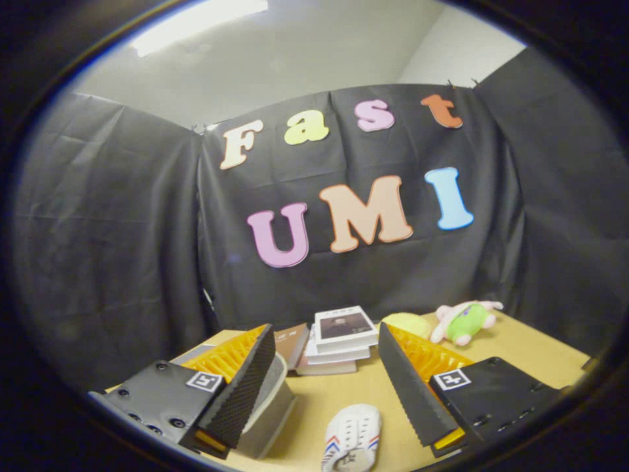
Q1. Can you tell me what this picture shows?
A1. A fisheye view shows two gripper fingers over a wooden table with a small white shoe, a grey container, books and a plush toy, in front of black curtains with colourful letters spelling "Fast UMI".

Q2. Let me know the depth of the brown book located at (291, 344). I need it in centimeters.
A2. 54.9

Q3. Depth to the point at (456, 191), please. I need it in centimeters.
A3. 79.8

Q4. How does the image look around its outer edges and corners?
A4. Dark, with a rounded fisheye border

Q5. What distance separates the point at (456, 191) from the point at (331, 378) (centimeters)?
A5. 95.9

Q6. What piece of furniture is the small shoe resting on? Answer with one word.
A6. Table

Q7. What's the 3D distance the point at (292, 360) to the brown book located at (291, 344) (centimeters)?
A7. 8.2

